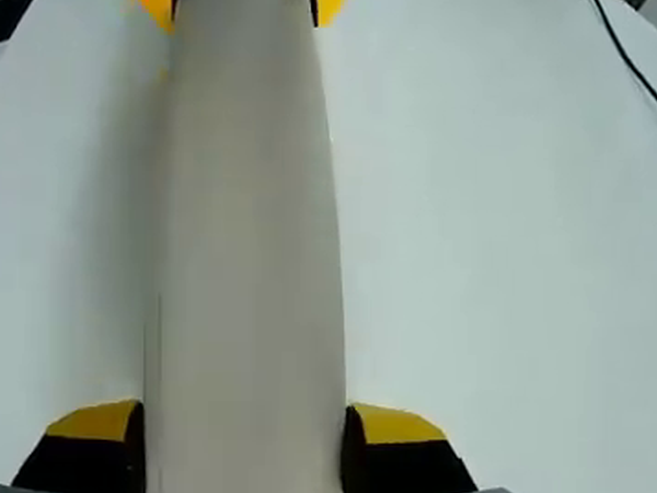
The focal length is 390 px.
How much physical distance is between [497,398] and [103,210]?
0.619 ft

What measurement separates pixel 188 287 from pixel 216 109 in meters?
0.05

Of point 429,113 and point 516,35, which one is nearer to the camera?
point 429,113

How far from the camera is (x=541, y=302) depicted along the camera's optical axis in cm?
17.4

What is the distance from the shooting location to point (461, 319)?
16.1 centimetres

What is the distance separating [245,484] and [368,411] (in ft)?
0.12

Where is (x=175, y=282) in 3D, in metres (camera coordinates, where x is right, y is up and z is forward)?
(-0.038, -0.009, 0.093)

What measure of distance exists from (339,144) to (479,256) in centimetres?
8.3

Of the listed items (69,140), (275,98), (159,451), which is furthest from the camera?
(69,140)

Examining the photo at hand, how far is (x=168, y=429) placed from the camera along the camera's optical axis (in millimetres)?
82

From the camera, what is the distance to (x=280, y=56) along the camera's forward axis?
0.12 m

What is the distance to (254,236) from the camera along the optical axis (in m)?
0.10

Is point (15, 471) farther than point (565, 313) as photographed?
No

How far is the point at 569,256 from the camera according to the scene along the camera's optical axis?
0.616 feet

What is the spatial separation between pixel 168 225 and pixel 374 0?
21.3 cm

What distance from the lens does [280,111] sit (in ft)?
0.36

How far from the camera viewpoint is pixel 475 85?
21.1 cm

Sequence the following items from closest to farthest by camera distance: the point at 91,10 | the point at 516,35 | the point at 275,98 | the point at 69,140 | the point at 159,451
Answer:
the point at 159,451, the point at 275,98, the point at 69,140, the point at 91,10, the point at 516,35

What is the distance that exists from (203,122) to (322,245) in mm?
50

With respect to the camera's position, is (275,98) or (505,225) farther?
(505,225)

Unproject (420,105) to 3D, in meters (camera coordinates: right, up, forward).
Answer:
(0.051, 0.073, 0.194)

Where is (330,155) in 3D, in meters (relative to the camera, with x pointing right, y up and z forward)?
(0.001, 0.028, 0.118)

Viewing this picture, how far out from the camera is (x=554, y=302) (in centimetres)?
17.6
